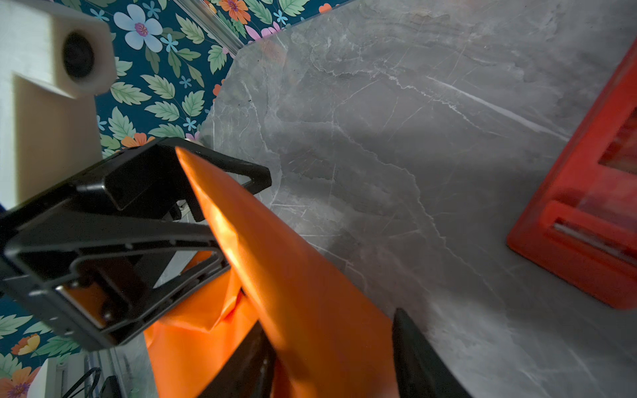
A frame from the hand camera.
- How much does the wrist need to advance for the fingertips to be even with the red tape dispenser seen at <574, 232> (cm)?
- Approx. 2.3 cm.
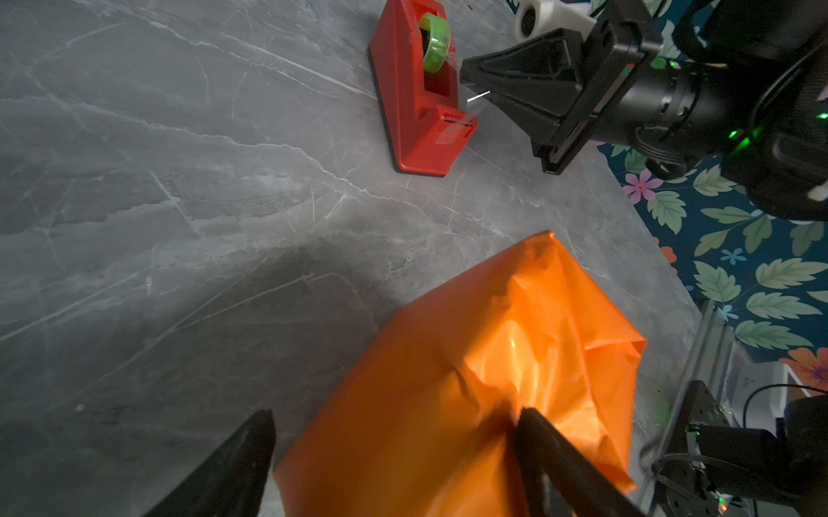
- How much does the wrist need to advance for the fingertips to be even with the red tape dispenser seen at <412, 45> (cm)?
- Approx. 23.6 cm.
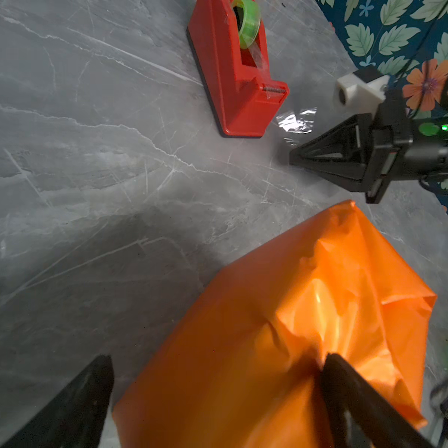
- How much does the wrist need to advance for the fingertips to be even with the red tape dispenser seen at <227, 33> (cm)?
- Approx. 23.5 cm.
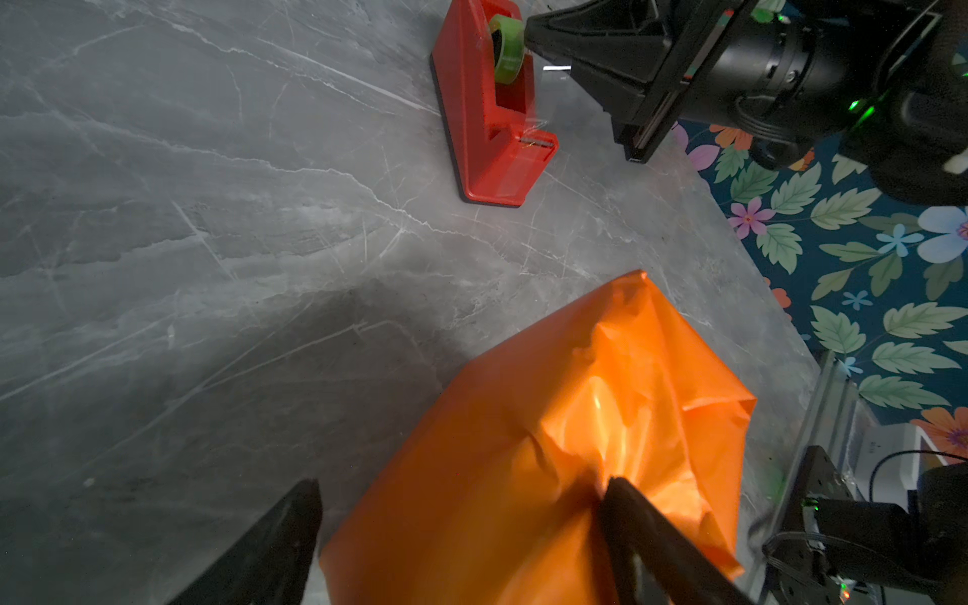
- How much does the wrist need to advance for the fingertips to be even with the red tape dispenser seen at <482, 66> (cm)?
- Approx. 22.5 cm.
